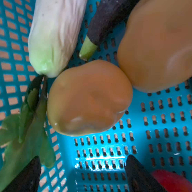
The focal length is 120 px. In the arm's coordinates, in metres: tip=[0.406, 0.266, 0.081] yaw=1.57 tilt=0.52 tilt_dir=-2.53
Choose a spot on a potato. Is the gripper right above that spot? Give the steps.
Potato: at (89, 98)
Spot straight below the gripper: (97, 133)
Offset right in the picture ~ 0.004 m
Offset up in the picture ~ 0.047 m
Picture right, in the arm's axes = (cos(yaw), sin(yaw)) = (cos(1.57), sin(1.57)) = (0.001, 1.000)
Picture up, in the arm's axes = (-sin(yaw), cos(yaw)) = (-1.000, 0.001)
Move = offset right * picture right + offset up * picture up = 0.004 * (0.001, 1.000) + 0.047 * (-1.000, 0.001) = (-0.047, 0.004) m
Goal = tip + move = (0.406, 0.266) + (-0.047, 0.004) = (0.359, 0.270) m
Length of the move = sqrt((-0.047)**2 + 0.004**2) = 0.047 m
Lined up (within 0.02 m)? 0.047 >= 0.02, so no
